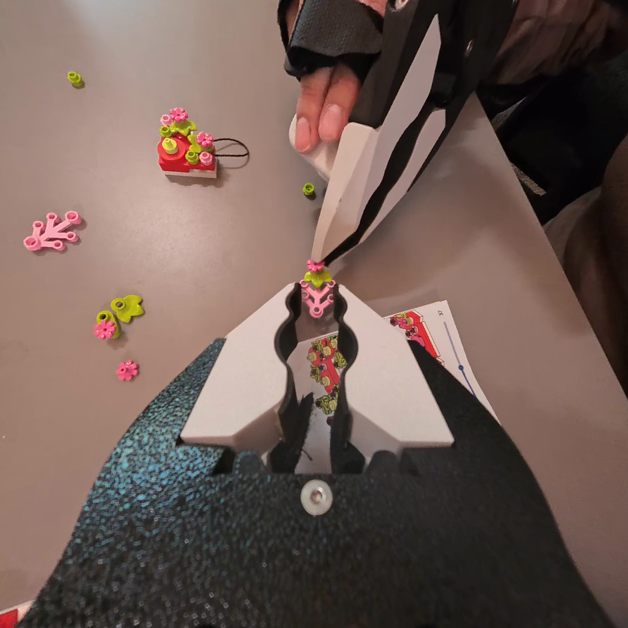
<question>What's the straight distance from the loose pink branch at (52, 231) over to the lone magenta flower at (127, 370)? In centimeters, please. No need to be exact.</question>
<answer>9 cm</answer>
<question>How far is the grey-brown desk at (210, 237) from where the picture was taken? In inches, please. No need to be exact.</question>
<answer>6 in</answer>
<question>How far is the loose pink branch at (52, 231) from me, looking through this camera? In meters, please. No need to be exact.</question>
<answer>0.15 m</answer>
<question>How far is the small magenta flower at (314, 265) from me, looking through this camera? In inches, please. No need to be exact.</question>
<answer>6 in</answer>
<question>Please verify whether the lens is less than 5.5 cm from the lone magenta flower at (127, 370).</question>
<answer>no</answer>
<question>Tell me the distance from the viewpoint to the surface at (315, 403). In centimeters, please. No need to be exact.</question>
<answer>15 cm</answer>
